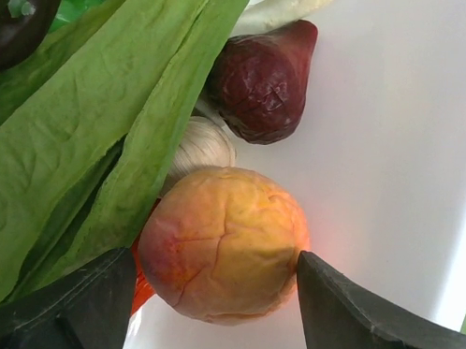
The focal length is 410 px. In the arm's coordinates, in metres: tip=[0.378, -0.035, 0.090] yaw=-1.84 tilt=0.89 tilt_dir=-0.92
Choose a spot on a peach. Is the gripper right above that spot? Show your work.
Peach: pixel (225, 236)
Where the gripper would land: (214, 257)
Error right in the image: about -0.001 m
Error up in the image: about 0.010 m
Image right, in the arm's axes = (cos(yaw), sin(yaw)) = (cos(-1.84), sin(-1.84)) = (-0.266, -0.964)
Image up, in the arm's axes = (-sin(yaw), cos(yaw)) = (0.964, -0.266)
Move = error right * image right + error up * image up = -0.001 * (-0.266, -0.964) + 0.010 * (0.964, -0.266) = (0.010, -0.002) m
Goal = tip + move = (0.378, -0.035) + (0.010, -0.002) = (0.388, -0.037) m
Length of the move = sqrt(0.010^2 + (-0.002)^2) = 0.010 m
Lined up (within 0.02 m)? 0.010 < 0.02, so yes
